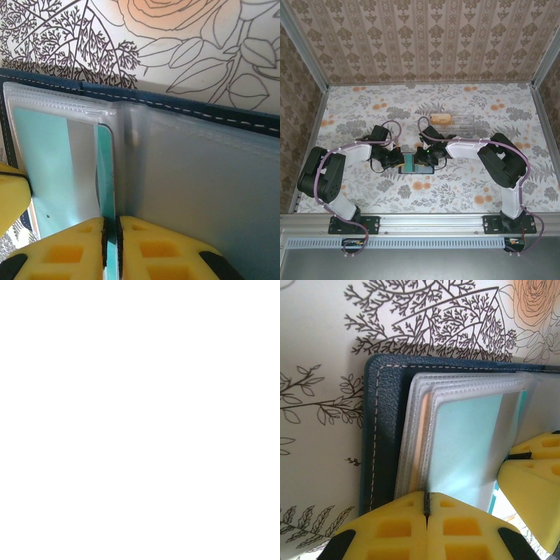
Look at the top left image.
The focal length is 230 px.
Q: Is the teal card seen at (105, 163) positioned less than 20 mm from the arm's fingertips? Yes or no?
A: no
